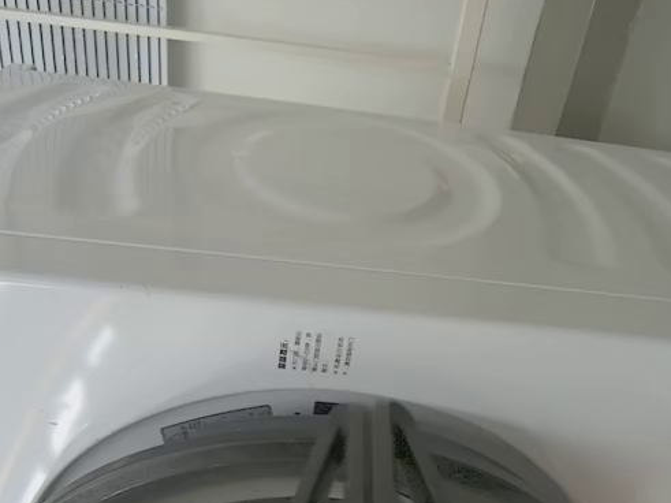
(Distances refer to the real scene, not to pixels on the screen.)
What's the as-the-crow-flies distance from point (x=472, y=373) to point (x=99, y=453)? 244 millimeters
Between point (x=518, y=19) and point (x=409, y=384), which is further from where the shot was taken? Point (x=518, y=19)
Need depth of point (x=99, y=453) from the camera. 421 millimeters
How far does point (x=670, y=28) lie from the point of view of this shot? 944 millimeters
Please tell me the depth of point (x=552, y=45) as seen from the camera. 1162 millimeters
